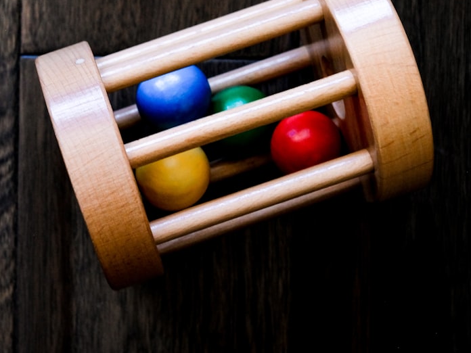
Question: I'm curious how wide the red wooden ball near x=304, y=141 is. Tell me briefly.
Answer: To fit around the red wooden ball near x=304, y=141, the fingers should spread 2.6 centimetres.

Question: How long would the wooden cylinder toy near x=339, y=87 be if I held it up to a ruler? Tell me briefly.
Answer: In real life, the wooden cylinder toy near x=339, y=87 is about 12.1 centimetres long.

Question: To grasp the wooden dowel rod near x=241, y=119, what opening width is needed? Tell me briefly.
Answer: The wooden dowel rod near x=241, y=119 measures 0.8 centimetres across.

